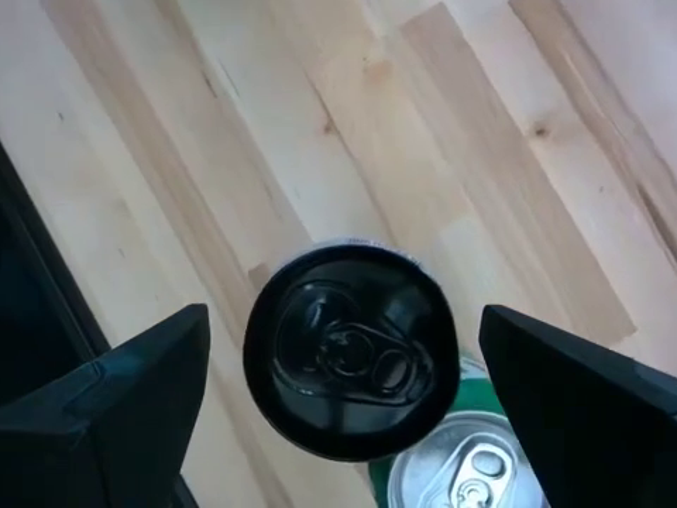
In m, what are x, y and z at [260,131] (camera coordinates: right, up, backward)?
(-0.047, 0.073, -0.272)

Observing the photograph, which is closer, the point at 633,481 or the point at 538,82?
the point at 633,481

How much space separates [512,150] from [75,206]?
0.27 m

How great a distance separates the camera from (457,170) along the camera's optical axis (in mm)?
269

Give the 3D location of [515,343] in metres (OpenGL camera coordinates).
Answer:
(0.035, -0.018, -0.094)

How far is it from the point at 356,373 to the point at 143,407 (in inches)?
2.47

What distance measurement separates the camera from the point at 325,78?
0.27 meters

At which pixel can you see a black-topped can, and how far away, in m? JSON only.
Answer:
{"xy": [351, 350], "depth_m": 0.121}

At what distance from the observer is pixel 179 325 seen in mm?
90

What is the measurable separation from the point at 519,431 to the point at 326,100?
221 millimetres

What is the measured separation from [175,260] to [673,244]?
0.29 m

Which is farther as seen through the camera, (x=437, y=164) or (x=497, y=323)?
(x=437, y=164)

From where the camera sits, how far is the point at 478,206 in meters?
0.27

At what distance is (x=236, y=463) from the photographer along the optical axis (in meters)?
0.28

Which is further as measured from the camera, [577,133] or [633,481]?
[577,133]

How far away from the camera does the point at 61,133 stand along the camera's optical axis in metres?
0.28

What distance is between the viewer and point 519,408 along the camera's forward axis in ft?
0.31

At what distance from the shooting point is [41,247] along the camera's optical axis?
278 millimetres
